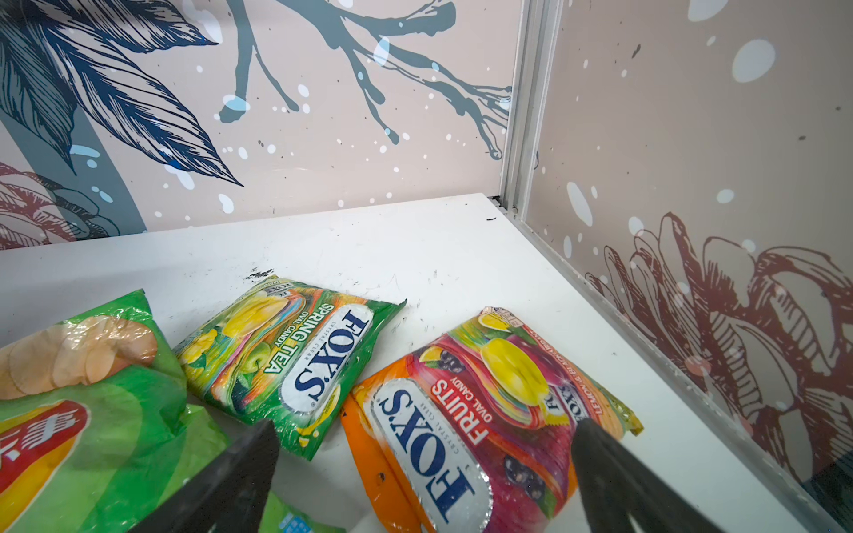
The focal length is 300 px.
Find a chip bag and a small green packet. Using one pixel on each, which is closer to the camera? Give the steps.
Chip bag: at (460, 424), depth ≈ 17.7 cm
Small green packet: at (273, 361), depth ≈ 21.5 cm
Depths: 17.7 < 21.5
Closer to the camera: chip bag
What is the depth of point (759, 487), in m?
0.178
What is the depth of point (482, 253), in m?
0.374
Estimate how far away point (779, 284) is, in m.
0.206
